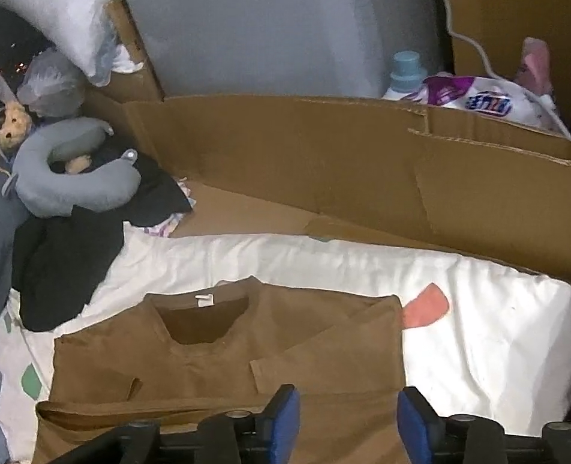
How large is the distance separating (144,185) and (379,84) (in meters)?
0.498

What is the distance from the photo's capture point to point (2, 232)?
0.768 meters

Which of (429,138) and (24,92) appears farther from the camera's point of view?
(24,92)

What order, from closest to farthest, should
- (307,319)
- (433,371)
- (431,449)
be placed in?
1. (431,449)
2. (433,371)
3. (307,319)

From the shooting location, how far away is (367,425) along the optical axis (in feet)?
1.445

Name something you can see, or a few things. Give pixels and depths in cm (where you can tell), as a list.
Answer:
- cardboard wall (361, 159): 60.8 cm
- white bedsheet (487, 340): 46.3 cm
- brown shirt (240, 358): 56.1 cm
- grey neck pillow (60, 171)

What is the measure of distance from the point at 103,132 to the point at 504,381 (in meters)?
0.883

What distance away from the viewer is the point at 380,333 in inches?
20.28

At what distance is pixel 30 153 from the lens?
0.796m

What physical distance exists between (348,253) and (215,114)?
1.087 feet

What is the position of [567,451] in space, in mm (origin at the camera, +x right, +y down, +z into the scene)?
(52, 40, 65)

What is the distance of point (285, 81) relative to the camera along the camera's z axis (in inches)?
25.99

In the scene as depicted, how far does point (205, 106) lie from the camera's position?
0.746 m

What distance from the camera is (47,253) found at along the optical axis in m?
0.760

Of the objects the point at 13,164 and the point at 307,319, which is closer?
the point at 307,319

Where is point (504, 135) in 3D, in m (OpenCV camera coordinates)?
(0.238, -0.114, 0.450)

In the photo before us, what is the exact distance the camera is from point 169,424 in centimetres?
52.3

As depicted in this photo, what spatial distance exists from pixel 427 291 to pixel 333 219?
0.231 m
